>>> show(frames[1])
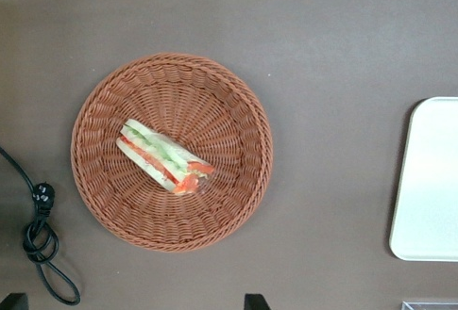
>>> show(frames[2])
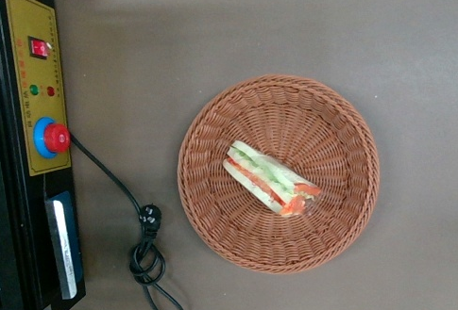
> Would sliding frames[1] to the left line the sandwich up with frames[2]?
No
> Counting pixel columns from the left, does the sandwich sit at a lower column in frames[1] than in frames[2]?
Yes
